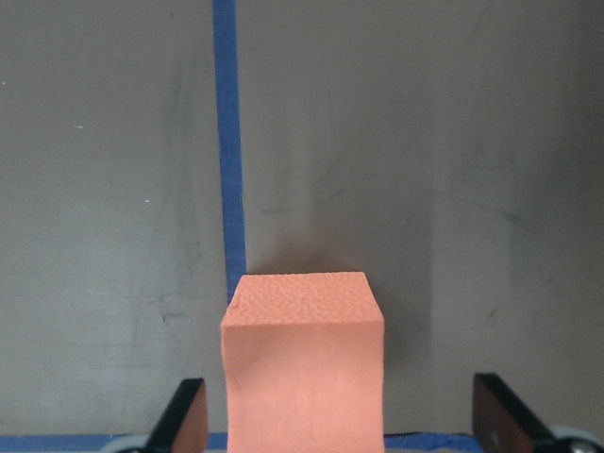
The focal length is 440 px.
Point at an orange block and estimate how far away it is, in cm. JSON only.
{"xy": [303, 334], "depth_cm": 15.9}
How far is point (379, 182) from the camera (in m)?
0.204
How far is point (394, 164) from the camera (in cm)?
20.3
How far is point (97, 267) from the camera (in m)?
0.212
